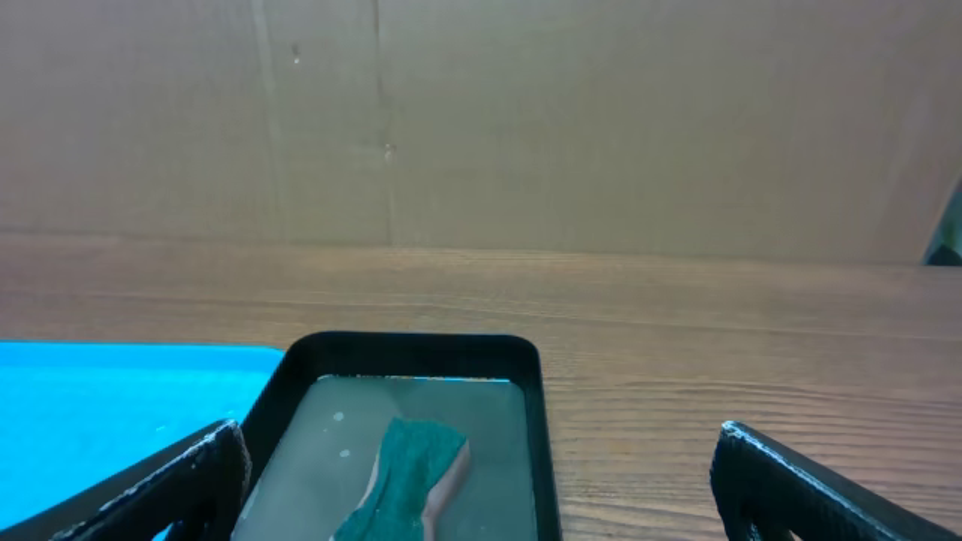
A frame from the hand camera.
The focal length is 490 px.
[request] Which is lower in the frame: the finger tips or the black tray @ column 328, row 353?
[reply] The finger tips.
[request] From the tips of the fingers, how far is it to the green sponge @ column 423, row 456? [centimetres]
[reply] 20.6
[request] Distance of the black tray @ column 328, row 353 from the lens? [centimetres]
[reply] 38.6
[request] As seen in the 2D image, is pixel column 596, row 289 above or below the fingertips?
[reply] Above.
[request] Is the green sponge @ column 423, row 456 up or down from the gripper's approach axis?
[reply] down
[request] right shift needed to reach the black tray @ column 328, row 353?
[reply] Nope.
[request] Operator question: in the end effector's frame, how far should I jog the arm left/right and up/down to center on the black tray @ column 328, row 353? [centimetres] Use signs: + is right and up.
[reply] [-11.9, -15.0]
